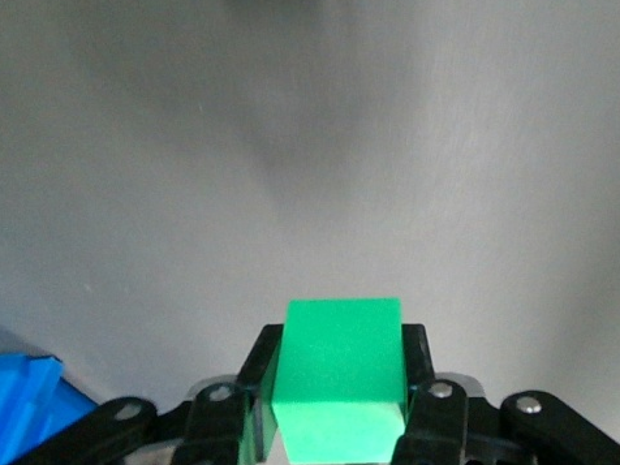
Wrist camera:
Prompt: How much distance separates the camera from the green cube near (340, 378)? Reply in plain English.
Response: Close to 132 mm.

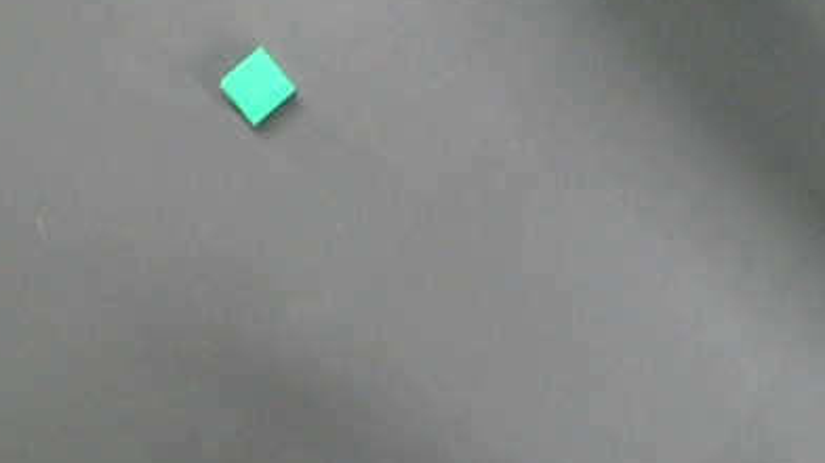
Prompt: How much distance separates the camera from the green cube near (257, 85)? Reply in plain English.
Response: Close to 539 mm.

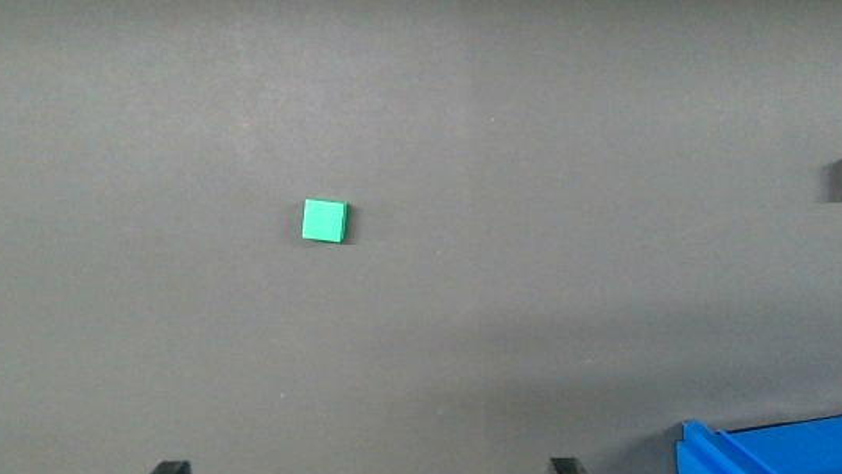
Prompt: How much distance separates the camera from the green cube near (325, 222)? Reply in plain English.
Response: Close to 565 mm.

